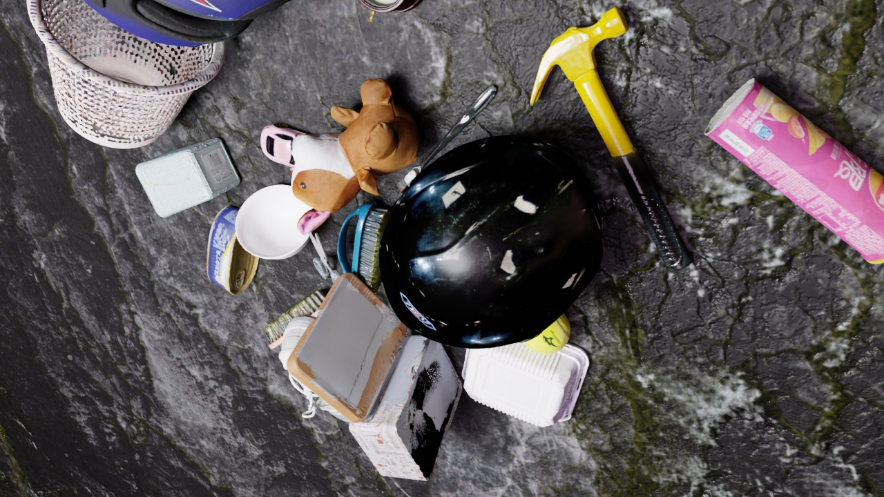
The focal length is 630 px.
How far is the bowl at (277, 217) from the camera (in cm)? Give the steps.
Opposite edges: (236, 235), (309, 235)
Actual size parallel to the image plane ~ 10.9 cm
Apparent size = 309 - 236 = 73 px
Depth = focal length * actual size / apparent size = 630 * 10.9 / 73 = 94.1 cm
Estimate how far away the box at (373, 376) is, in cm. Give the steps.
Opposite edges: (306, 325), (444, 436)
Actual size parallel to the image plane ~ 24.7 cm
Apparent size = sqrt((444 - 306)**2 + (436 - 325)**2) = 177 px
Depth = focal length * actual size / apparent size = 630 * 24.7 / 177 = 87.9 cm
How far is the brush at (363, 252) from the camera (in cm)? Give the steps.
Opposite edges: (375, 202), (365, 283)
Actual size parallel to the image plane ~ 11.6 cm
Apparent size = sqrt((375 - 365)**2 + (283 - 202)**2) = 82 px
Depth = focal length * actual size / apparent size = 630 * 11.6 / 82 = 89.1 cm
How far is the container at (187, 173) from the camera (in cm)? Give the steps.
Opposite edges: (145, 193), (231, 158)
Actual size parallel to the image plane ~ 14.2 cm
Apparent size = sqrt((231 - 145)**2 + (193 - 158)**2) = 93 px
Depth = focal length * actual size / apparent size = 630 * 14.2 / 93 = 96.2 cm
